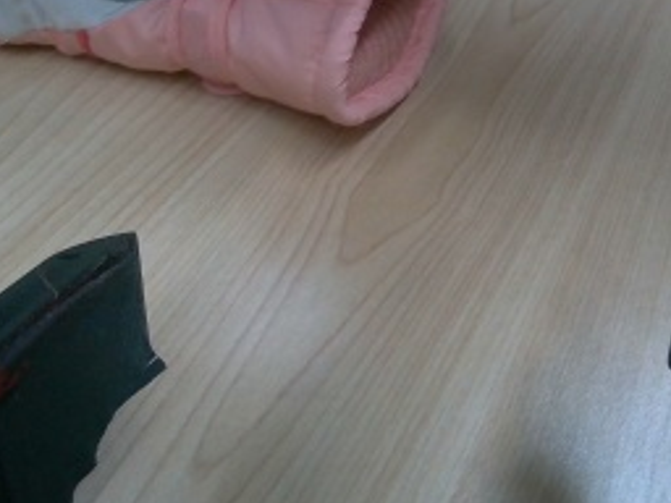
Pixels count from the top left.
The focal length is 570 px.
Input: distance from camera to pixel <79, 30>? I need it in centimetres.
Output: 18.6 cm.
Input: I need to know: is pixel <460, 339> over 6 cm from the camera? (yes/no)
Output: Yes.
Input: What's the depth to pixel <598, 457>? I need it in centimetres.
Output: 11.2 cm.
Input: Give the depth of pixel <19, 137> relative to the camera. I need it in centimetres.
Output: 17.7 cm.
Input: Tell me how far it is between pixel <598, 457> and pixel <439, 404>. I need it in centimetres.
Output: 3.3 cm.
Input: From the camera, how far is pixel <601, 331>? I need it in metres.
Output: 0.129 m.
